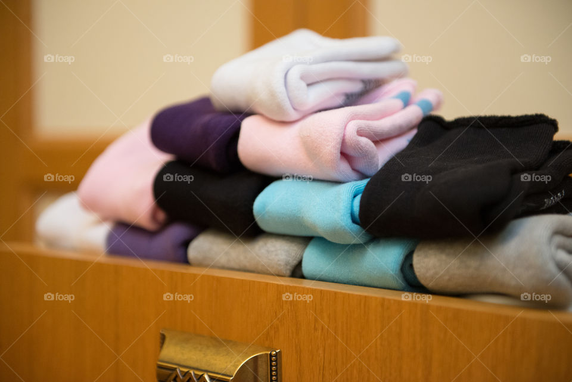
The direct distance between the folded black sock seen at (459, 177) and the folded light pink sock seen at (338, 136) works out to 9 centimetres.
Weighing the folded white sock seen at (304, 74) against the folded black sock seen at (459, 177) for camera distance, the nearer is the folded black sock.
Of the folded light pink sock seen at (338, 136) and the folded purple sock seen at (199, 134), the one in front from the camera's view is the folded light pink sock.
